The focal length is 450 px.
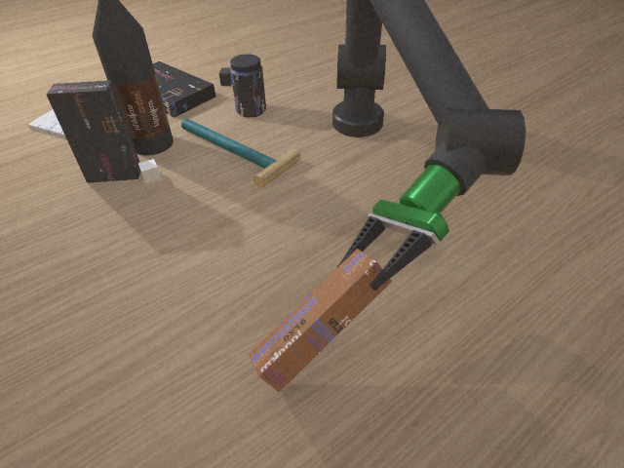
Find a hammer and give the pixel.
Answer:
(247, 153)

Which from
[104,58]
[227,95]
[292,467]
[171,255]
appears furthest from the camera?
[227,95]

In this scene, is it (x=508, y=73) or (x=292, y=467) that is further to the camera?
(x=508, y=73)

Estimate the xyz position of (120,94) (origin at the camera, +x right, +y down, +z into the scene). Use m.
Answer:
(-0.358, -0.261, 0.837)

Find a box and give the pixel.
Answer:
(317,321)

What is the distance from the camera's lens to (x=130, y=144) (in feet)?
2.75

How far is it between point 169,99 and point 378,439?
852 millimetres

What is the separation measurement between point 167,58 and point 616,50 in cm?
127.6

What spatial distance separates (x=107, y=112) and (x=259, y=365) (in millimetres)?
527

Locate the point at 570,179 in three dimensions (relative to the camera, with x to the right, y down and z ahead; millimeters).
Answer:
(490, -102, 848)

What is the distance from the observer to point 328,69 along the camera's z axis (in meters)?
1.21

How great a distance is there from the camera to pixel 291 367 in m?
0.52

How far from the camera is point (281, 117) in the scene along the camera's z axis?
3.385ft

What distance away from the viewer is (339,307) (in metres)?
0.52

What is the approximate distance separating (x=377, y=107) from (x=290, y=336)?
0.64 m

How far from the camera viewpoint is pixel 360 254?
55.0 centimetres

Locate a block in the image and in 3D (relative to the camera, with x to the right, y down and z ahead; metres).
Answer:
(149, 171), at (-0.307, -0.119, 0.846)

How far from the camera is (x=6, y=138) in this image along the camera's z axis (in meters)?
0.99

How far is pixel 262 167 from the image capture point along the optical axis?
2.886 feet

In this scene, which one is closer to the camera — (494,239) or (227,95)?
(494,239)
